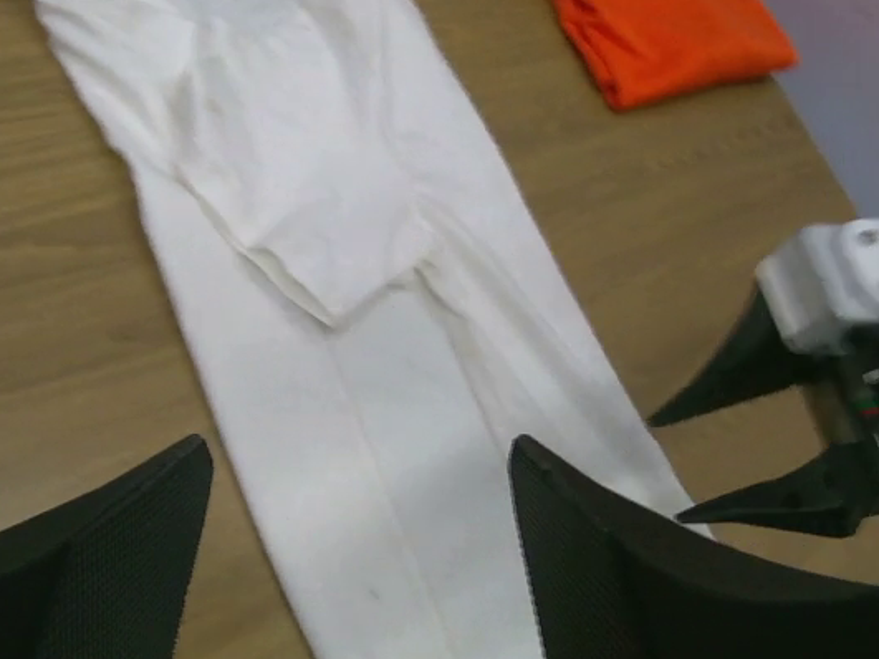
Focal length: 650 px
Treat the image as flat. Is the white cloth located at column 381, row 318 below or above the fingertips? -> Above.
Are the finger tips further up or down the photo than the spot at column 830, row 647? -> Up.
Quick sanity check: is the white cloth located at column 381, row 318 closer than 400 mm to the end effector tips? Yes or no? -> Yes.
